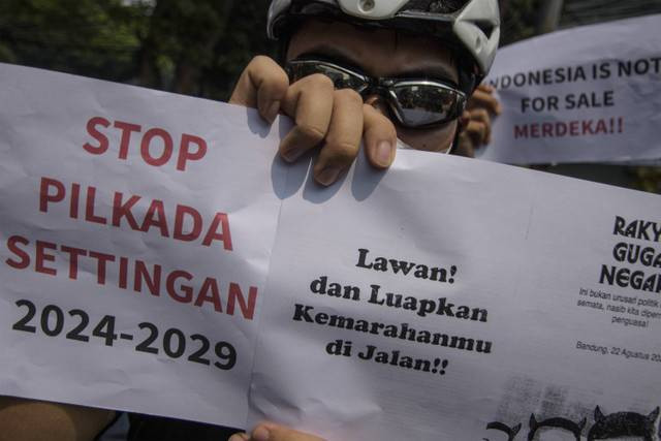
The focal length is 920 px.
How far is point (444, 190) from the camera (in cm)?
60.0
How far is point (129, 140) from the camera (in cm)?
59.3
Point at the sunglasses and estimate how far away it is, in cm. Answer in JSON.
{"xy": [392, 90], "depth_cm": 67.9}
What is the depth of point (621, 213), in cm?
60.5
